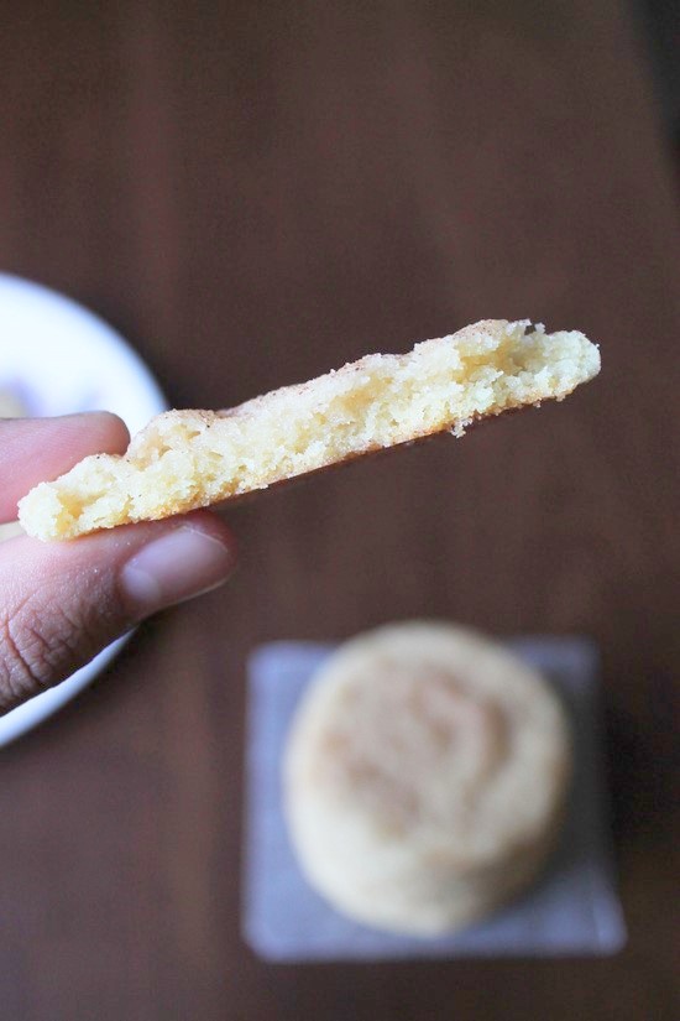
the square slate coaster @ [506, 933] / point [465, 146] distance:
23 cm.
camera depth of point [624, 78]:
44 cm.
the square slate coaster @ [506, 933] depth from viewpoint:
37 cm.
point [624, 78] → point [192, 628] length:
22 cm.
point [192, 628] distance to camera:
38 cm.
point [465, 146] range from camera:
43 cm.
